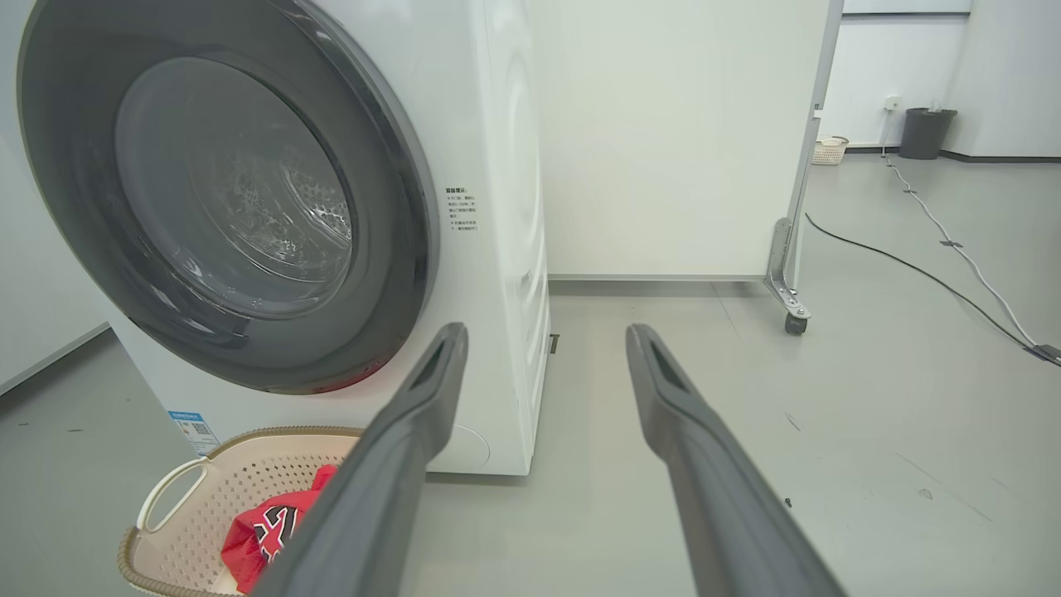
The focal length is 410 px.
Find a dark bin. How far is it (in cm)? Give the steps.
Pixel: (926, 125)
Edges: (903, 129), (944, 136)
Span in the image = √((944 − 903)² + (136 − 129)²) = 42 px
True span ≈ 21.8 cm
Distance from the camera = focal length × true span / span in the image = 410 × 21.8 / 42 = 212.8 cm
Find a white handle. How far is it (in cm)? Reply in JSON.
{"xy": [196, 463], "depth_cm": 50.9}
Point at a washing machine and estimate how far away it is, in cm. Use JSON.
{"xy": [282, 152], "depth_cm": 42.5}
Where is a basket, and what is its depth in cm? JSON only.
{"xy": [263, 465], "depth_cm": 57.1}
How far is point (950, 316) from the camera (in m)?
0.903
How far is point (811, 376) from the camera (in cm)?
77.1
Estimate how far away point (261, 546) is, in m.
0.462
